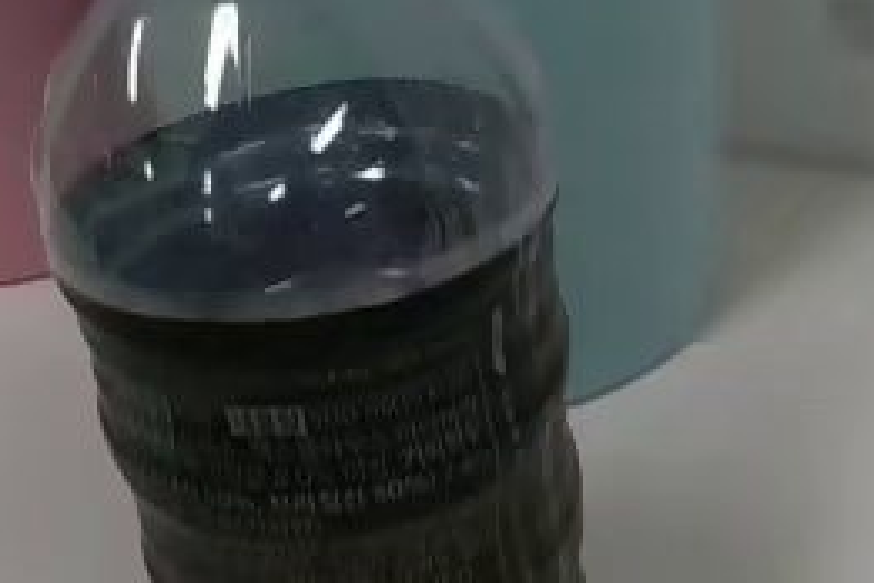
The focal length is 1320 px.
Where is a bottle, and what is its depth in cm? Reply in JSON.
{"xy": [306, 242], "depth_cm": 15.1}
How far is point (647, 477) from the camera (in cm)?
30.8
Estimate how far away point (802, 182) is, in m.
0.422
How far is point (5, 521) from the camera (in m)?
0.320
